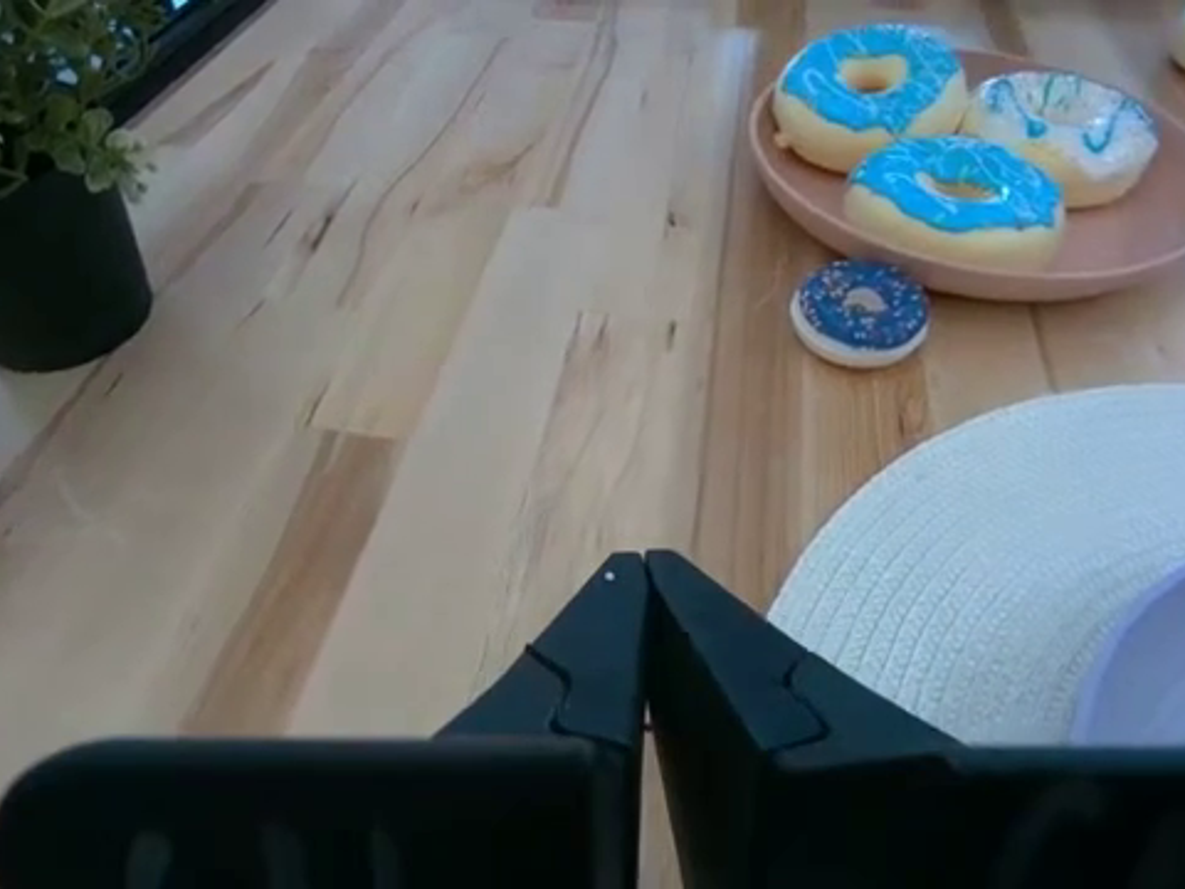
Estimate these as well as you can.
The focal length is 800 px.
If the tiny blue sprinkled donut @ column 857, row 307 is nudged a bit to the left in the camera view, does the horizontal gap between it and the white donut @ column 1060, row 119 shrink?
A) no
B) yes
A
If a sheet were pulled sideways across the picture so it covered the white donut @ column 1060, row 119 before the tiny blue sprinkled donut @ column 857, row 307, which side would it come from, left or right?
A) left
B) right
B
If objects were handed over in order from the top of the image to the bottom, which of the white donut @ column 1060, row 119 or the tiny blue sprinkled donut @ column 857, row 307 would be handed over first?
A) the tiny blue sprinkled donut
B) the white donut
B
